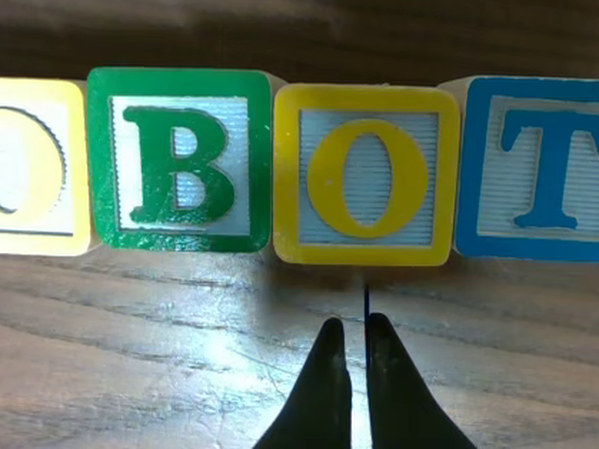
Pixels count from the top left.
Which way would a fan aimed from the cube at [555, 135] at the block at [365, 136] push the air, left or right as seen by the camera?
left
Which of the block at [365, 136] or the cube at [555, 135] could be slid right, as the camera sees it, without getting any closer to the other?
the cube
